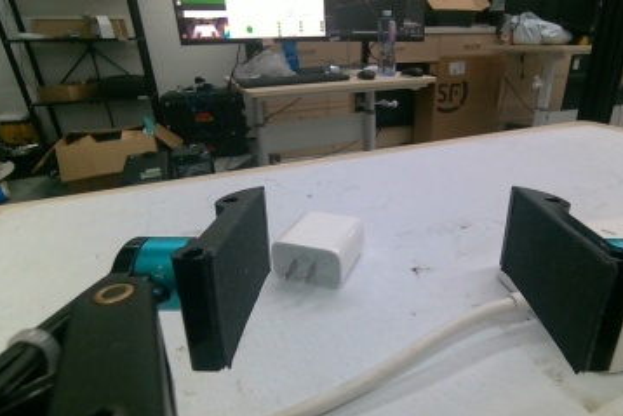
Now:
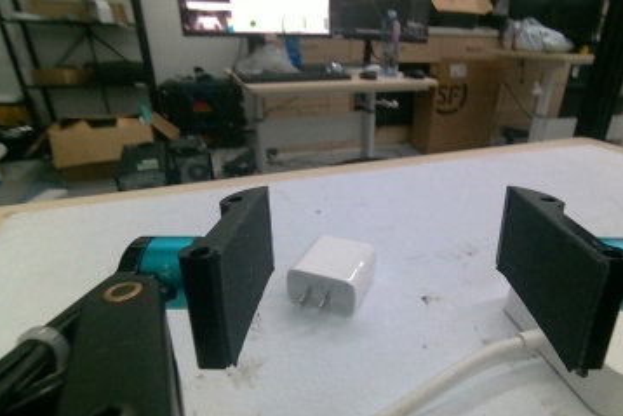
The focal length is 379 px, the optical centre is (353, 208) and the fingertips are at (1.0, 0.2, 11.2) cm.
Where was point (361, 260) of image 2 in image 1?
[348, 231]
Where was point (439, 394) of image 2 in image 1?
[427, 356]
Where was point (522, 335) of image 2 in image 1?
[513, 295]
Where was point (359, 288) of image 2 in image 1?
[346, 259]
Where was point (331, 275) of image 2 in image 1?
[316, 246]
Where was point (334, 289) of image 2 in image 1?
[320, 260]
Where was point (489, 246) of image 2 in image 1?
[484, 219]
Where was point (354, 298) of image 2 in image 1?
[340, 269]
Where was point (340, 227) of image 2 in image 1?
[330, 207]
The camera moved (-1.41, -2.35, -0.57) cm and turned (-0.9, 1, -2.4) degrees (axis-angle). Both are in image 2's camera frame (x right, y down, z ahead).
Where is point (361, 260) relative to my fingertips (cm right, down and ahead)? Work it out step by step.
Match in image 1: (348, 231)
Lens distortion: small
Corrected for the turn = (348, 231) rotated by (0.9, -1, 2.4) degrees = (341, 225)
Parallax in y = 225 - 260 = -35 px
Pixels from centre = 225 - 208 = 17 px
Depth = (focal length * move down - pixels from centre * move ahead) / parallax = (379 * (-2.35) - 17 * (-0.57)) / (-35) = (-890.65 - (-9.69)) / (-35) = -880.96 / (-35) = 25.2 cm
Right of the camera = (x - centre x) * depth / focal length = (361 - 353) * 25.2 / 379 = 0.5 cm
Down from the camera = (y - centre y) * depth / focal length = (260 - 208) * 25.2 / 379 = 3.5 cm
From the fingertips = (right, down, depth) - fingertips = (0.5, 3.5, 25.2) - (1.0, 0.2, 11.2) = (-0.5, 3.3, 14.0) cm
Between the fingers? no
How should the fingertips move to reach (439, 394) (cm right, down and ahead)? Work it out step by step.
Match in image 1: (427, 356)
Lens distortion: small
Corrected for the turn = (427, 356) rotated by (0.9, -1, 2.4) degrees = (414, 352)
Parallax in y = 352 - 394 = -42 px
Pixels from centre = 352 - 208 = 144 px
Depth = (focal length * move down - pixels from centre * move ahead) / parallax = (379 * (-2.35) - 144 * (-0.57)) / (-42) = (-890.65 - (-82.08)) / (-42) = -808.57 / (-42) = 19.3 cm
Right of the camera = (x - centre x) * depth / focal length = (439 - 353) * 19.3 / 379 = 4.4 cm
Down from the camera = (y - centre y) * depth / focal length = (394 - 208) * 19.3 / 379 = 9.5 cm
From the fingertips = (right, down, depth) - fingertips = (4.4, 9.5, 19.3) - (1.0, 0.2, 11.2) = (3.4, 9.3, 8.1) cm
Between the fingers? no
